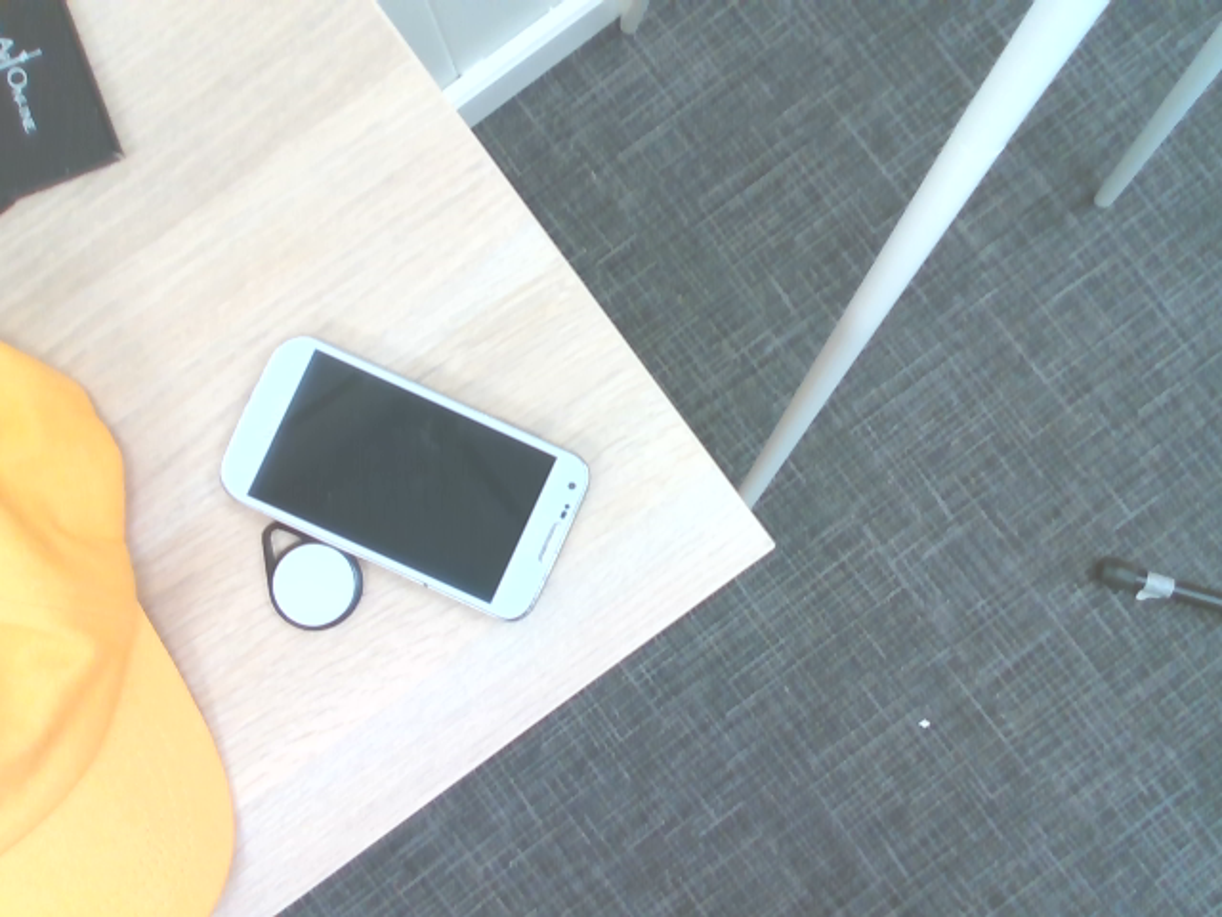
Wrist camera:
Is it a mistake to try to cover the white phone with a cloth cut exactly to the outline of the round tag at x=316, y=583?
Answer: Yes
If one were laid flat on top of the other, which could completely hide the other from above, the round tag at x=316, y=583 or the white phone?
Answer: The white phone
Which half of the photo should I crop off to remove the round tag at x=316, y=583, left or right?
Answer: Left
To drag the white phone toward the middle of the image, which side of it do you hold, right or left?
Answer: Right
